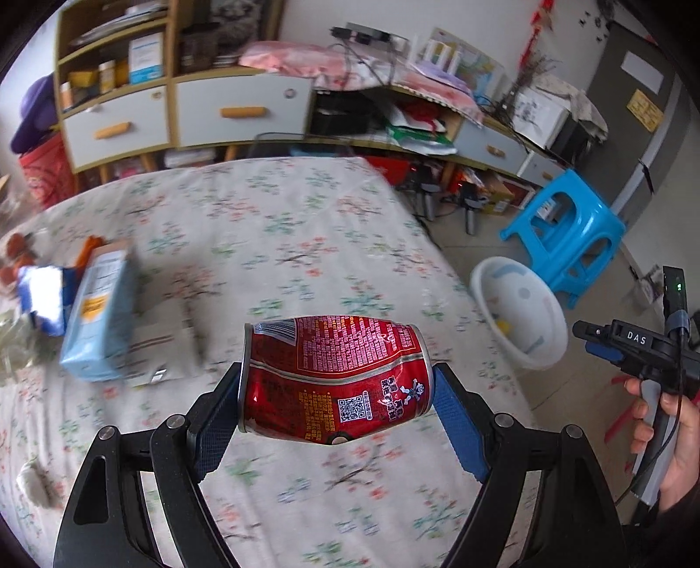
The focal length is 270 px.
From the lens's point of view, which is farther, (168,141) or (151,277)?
(168,141)

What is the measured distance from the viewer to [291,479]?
5.72 inches

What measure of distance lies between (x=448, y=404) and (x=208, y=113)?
776 mm

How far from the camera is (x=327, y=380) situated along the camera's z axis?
9.7 centimetres

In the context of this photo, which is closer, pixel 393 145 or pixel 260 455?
pixel 260 455

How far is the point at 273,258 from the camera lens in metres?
0.250

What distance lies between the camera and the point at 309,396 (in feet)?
0.304

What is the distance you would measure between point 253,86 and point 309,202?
492 mm

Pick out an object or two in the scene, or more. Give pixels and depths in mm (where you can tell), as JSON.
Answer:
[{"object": "dented red can", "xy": [335, 378], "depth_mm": 97}, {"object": "pale blue carton", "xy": [103, 315]}, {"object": "floral cloth", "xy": [271, 236], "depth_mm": 265}]

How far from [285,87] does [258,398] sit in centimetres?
73.1

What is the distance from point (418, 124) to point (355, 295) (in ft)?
2.703

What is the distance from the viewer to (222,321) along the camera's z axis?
0.202 metres

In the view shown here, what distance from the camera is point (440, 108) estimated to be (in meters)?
0.776

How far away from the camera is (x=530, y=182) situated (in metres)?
1.065

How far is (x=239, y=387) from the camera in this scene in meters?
0.086

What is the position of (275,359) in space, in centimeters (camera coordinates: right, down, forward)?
(-2.5, 2.4, 9.6)

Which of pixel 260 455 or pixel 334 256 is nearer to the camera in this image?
pixel 260 455

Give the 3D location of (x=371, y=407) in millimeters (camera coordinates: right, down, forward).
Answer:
(11, 42, 93)
